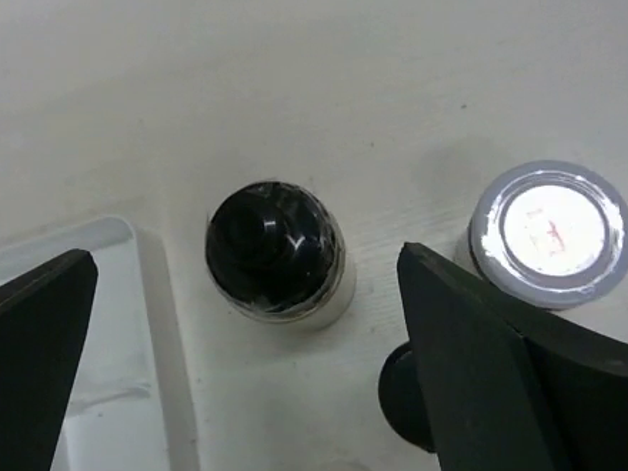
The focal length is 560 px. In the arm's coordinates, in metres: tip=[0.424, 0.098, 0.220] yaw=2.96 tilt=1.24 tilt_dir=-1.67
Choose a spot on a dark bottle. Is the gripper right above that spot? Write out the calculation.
Dark bottle: pixel (279, 261)
Spot straight below the gripper: (314, 315)
Gap right in the image ≈ -0.008 m
Gap up in the image ≈ 0.018 m
Image right, in the arm's axes = (cos(yaw), sin(yaw)) = (cos(2.96), sin(2.96)) = (-0.984, 0.181)
Image up, in the arm's axes = (-sin(yaw), cos(yaw)) = (-0.181, -0.984)
Move = gap right * image right + gap up * image up = -0.008 * (-0.984, 0.181) + 0.018 * (-0.181, -0.984) = (0.005, -0.019) m
Goal = tip + move = (0.424, 0.098) + (0.005, -0.019) = (0.429, 0.079) m
Distance to move = sqrt(0.005^2 + (-0.019)^2) = 0.01965 m
Lined up (within 0.02 m)? 0.01965 < 0.02, so yes
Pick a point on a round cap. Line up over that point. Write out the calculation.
Round cap: pixel (551, 226)
Spot straight below the gripper: (314, 315)
Gap right in the image ≈ 0.101 m
Gap up in the image ≈ 0.030 m
Image right, in the arm's axes = (cos(yaw), sin(yaw)) = (cos(2.96), sin(2.96)) = (-0.984, 0.181)
Image up, in the arm's axes = (-sin(yaw), cos(yaw)) = (-0.181, -0.984)
Move = gap right * image right + gap up * image up = 0.101 * (-0.984, 0.181) + 0.030 * (-0.181, -0.984) = (-0.105, -0.011) m
Goal = tip + move = (0.424, 0.098) + (-0.105, -0.011) = (0.319, 0.087) m
Distance to move = sqrt((-0.105)^2 + (-0.011)^2) = 0.106 m
Lined up before the move (within 0.02 m)? 0.106 >= 0.02, so no
